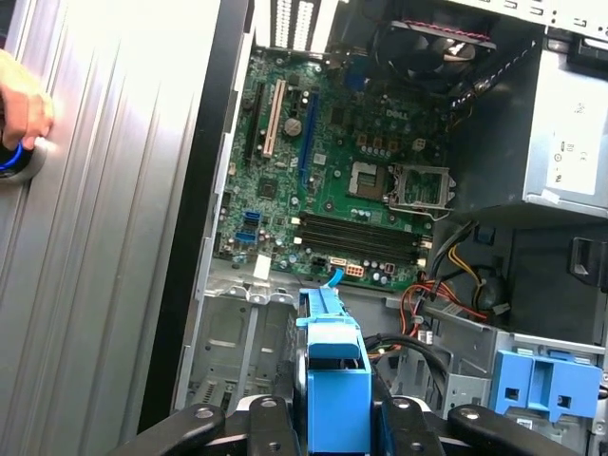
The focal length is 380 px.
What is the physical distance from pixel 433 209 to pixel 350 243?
3.97 inches

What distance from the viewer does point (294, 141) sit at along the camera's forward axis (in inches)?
16.78

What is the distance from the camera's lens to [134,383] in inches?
16.35

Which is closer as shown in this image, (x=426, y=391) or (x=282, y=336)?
(x=426, y=391)

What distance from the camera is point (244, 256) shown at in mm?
415

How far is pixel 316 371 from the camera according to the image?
12.0 cm

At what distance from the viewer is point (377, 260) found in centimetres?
42.7

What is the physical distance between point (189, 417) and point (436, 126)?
42.9cm

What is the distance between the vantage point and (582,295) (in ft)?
1.108

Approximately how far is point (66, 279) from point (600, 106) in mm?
543

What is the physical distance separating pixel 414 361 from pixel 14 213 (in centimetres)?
46.0

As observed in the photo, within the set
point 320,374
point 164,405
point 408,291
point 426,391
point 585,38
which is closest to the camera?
point 320,374

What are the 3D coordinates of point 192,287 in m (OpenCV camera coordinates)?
(-0.076, 0.037, 0.256)

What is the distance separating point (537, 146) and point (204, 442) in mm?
324

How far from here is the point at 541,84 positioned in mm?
306

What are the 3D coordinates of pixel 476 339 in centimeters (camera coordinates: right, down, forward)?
(14.5, 9.0, 31.5)

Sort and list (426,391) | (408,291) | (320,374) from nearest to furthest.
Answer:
(320,374), (426,391), (408,291)

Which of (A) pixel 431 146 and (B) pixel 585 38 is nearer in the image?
(B) pixel 585 38

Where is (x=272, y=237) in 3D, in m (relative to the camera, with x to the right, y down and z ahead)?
(-0.035, 0.006, 0.418)

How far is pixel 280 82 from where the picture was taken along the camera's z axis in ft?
1.364

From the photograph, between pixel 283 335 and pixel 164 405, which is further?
pixel 283 335

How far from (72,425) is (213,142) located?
14.22 inches

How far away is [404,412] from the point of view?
0.105m
